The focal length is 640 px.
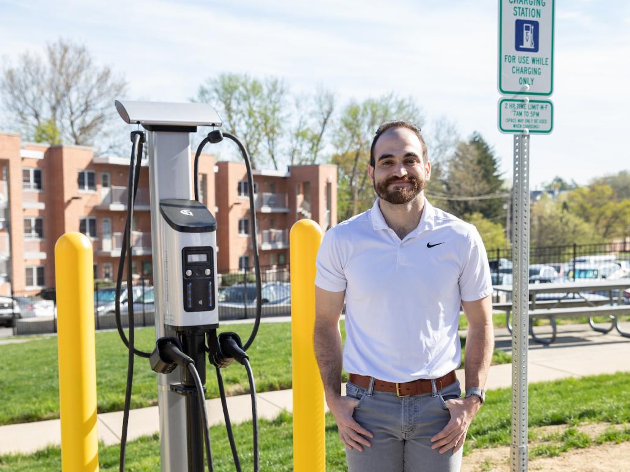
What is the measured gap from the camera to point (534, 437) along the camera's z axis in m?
4.88

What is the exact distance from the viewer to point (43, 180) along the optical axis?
1342 inches

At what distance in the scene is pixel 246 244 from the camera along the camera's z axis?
43.1m

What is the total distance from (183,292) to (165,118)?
2.23ft

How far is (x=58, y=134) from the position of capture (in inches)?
1663

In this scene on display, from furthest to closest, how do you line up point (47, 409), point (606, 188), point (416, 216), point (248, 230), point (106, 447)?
1. point (606, 188)
2. point (248, 230)
3. point (47, 409)
4. point (106, 447)
5. point (416, 216)

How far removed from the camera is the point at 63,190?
33706 mm

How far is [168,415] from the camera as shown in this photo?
2578 mm

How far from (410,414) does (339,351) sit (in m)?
0.40

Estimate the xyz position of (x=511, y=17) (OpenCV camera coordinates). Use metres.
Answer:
(1.02, -1.14, 3.33)

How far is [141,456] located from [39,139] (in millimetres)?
41366

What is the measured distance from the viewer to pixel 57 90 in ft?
138

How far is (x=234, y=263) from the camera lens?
42307 millimetres

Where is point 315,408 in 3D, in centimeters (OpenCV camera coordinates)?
(0, 88, 327)

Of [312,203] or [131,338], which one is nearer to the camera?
[131,338]

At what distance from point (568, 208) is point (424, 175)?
6148 cm

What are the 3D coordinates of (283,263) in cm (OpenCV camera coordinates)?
(-223, 201, 4597)

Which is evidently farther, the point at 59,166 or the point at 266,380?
the point at 59,166

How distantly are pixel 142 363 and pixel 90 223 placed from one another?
96.8 ft

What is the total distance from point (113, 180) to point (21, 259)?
284 inches

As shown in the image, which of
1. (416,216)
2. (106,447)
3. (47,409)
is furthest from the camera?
(47,409)

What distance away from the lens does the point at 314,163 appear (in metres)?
53.4

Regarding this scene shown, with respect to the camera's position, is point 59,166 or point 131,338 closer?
point 131,338
